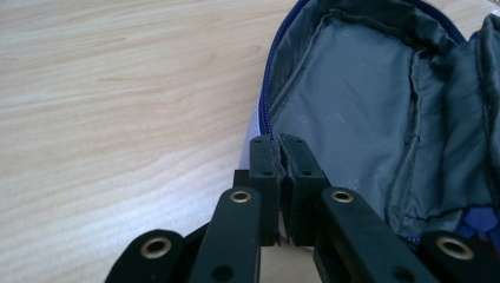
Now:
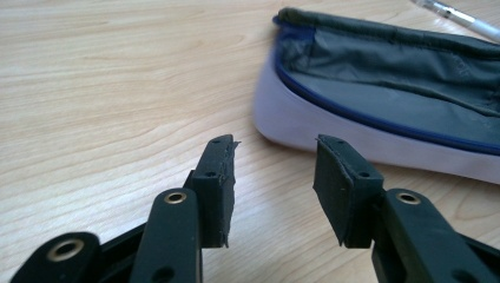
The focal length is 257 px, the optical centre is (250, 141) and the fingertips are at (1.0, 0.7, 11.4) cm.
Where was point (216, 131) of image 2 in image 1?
[219, 162]
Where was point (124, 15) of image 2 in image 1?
[142, 29]
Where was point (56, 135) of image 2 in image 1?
[67, 165]
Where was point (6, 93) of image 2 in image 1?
[29, 121]
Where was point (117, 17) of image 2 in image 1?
[135, 31]
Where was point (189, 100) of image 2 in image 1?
[195, 126]
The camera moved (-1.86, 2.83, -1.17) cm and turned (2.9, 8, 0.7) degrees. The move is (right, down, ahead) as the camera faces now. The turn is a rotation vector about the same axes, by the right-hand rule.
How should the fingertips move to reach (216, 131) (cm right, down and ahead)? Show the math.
Same point in image 1: (219, 162)
Lens distortion: small
Corrected for the turn = (219, 162) rotated by (-2.9, -8, -0.7) degrees = (182, 177)
Shift in y = 177 - 131 = 46 px
Pixels from centre = 177 - 141 = 36 px
Depth = (focal length · move down - pixels from centre · move ahead) / shift = (257 · 2.83 - 36 · (-1.17)) / 46 = (727.31 - (-42.12)) / 46 = 769.43 / 46 = 16.7 cm
Right of the camera = (x - centre x) · depth / focal length = (216 - 250) · 16.7 / 257 = -2.2 cm
Down from the camera = (y - centre y) · depth / focal length = (131 - 141) · 16.7 / 257 = -0.6 cm
From the fingertips = (right, down, depth) - fingertips = (-2.2, -0.6, 16.7) - (1.0, 0.7, 11.4) = (-3.2, -1.3, 5.3) cm
Would closing now pinch that exact spot? no
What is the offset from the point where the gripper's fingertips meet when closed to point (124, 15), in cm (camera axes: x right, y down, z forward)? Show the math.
Same point in image 1: (142, 29)
Lens distortion: small
Corrected for the turn = (142, 29) rotated by (-2.9, -8, -0.7) degrees = (98, 38)
Shift in x = 98 - 124 = -26 px
Pixels from centre = 98 - 250 = -152 px
Depth = (focal length · move right - pixels from centre · move ahead) / shift = (257 · (-1.86) - (-152) · (-1.17)) / (-26) = (-478.02 - 177.84) / (-26) = -655.86 / (-26) = 25.2 cm
Right of the camera ≈ -12.5 cm
Down from the camera ≈ -12.5 cm
From the fingertips = (right, down, depth) - fingertips = (-12.5, -12.5, 25.2) - (1.0, 0.7, 11.4) = (-13.5, -13.2, 13.8) cm
Would closing now pinch that exact spot? no
